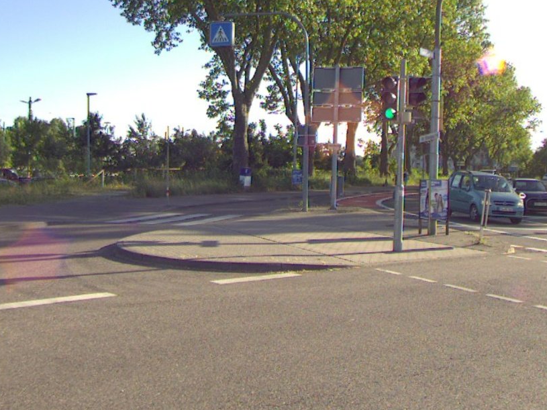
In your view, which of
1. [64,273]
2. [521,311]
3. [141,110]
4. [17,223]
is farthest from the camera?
[141,110]

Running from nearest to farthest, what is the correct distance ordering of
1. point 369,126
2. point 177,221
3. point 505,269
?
point 505,269 < point 177,221 < point 369,126

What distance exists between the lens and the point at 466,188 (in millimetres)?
23353

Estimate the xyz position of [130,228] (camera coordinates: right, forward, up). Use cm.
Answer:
(-323, 1469, -50)

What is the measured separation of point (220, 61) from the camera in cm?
3857

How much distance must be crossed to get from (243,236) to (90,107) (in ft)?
111

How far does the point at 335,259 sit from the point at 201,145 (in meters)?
33.2

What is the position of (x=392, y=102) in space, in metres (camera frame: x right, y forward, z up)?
(2.22, 12.55, 1.86)

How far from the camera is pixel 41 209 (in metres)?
18.5

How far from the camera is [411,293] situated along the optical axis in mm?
8260

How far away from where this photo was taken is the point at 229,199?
2753 centimetres

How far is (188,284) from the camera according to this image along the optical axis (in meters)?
8.30

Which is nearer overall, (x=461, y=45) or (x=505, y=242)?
(x=505, y=242)

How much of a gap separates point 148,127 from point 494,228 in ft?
113

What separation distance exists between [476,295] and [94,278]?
473 centimetres

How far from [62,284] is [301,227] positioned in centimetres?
838

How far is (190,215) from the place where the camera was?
61.5 feet

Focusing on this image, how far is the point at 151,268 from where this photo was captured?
943 cm

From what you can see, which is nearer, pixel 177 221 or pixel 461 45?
pixel 177 221

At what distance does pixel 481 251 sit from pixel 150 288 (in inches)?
281

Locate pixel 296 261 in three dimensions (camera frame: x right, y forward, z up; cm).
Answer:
(33, 1006, -81)

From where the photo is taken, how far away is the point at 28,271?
28.7 ft

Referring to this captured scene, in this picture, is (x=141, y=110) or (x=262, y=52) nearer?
(x=262, y=52)
